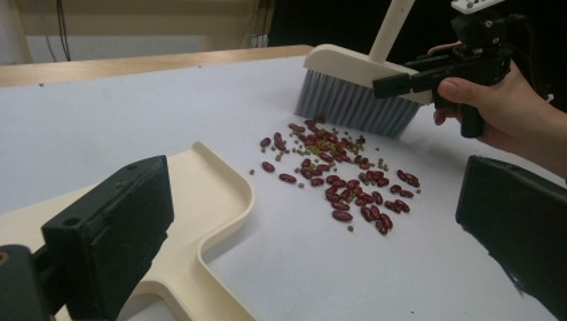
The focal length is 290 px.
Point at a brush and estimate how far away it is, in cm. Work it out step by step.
Location: (337, 99)
Edges: (312, 51), (417, 71)
Apparent span = sqrt((417 - 312)^2 + (71 - 51)^2) = 107 px
Actual span: about 12.5 cm
Distance from the camera = focal length * actual span / apparent span = 290 * 12.5 / 107 = 33.9 cm
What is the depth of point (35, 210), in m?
0.195
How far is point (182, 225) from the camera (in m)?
0.214
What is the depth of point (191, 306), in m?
0.171
